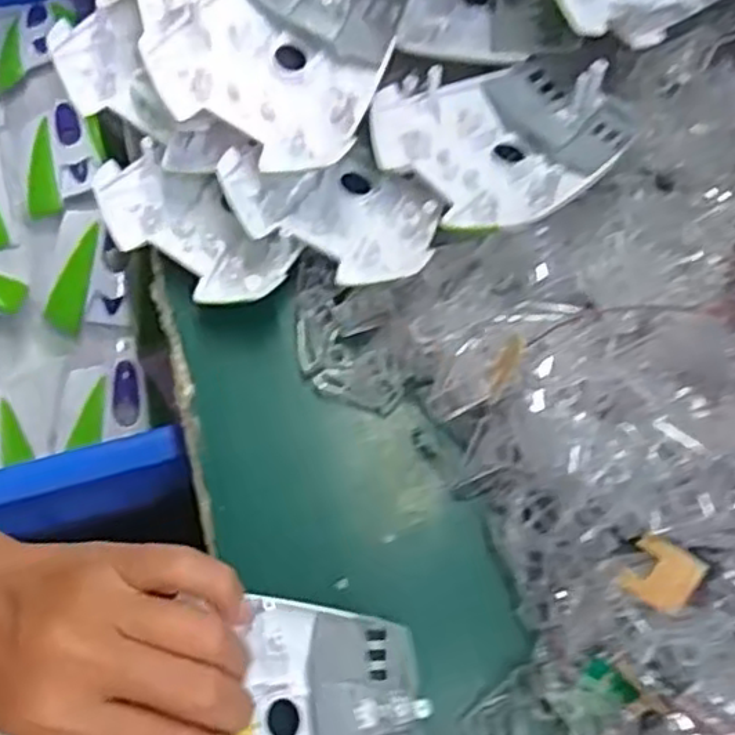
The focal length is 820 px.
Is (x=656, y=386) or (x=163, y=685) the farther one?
(x=656, y=386)

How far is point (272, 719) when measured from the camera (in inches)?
12.59

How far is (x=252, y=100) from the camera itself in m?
0.370

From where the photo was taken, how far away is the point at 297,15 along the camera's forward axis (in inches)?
15.14

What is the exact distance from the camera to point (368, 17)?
0.389 metres

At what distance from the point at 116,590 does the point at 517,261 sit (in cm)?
21.2

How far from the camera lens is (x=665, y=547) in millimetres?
335

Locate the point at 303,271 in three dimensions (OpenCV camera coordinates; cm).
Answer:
(-3.2, -4.6, 39.0)

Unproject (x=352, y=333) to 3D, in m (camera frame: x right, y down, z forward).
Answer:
(-0.009, -0.016, 0.387)

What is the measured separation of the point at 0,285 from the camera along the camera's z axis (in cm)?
56.7

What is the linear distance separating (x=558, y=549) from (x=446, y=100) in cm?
21.6

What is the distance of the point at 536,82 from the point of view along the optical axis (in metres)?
0.411

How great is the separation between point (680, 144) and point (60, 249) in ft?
1.361

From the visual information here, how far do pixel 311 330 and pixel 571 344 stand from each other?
0.120m

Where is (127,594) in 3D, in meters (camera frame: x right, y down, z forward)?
(-0.082, 0.077, 0.269)

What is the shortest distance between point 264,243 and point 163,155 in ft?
0.210

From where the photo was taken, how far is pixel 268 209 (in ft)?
1.236

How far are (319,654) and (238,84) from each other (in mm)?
252

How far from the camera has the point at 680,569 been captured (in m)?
0.329
